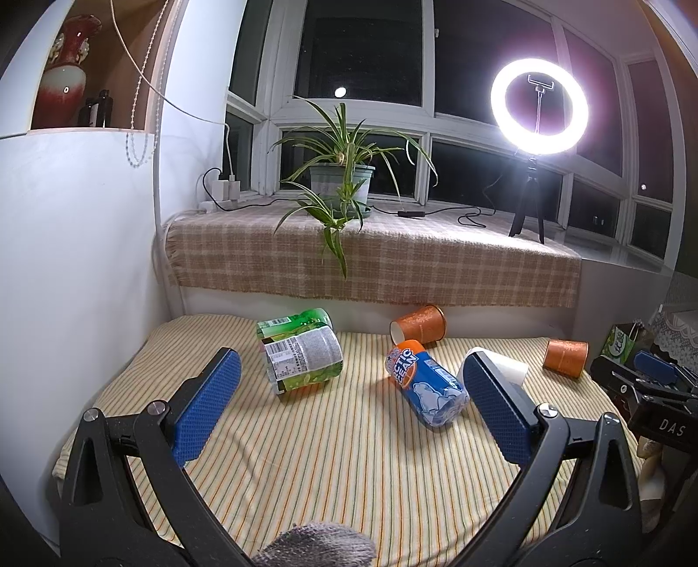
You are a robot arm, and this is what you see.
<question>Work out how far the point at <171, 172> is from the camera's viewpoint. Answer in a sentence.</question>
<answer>It's 460 mm away.</answer>
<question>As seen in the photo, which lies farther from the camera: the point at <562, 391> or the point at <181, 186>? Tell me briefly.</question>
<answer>The point at <181, 186>, by depth.</answer>
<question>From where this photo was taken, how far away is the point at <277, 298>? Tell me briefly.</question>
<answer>About 501 mm.</answer>
